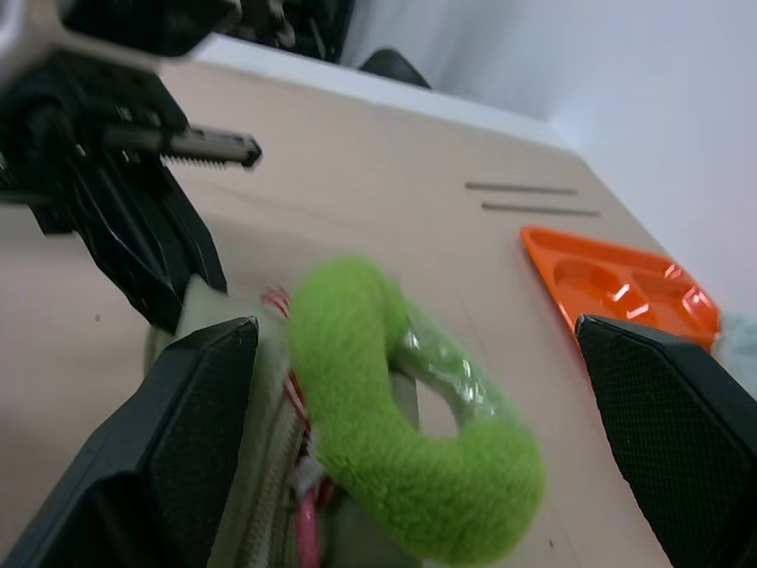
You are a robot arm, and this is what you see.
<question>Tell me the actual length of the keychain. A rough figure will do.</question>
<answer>roughly 64 millimetres</answer>
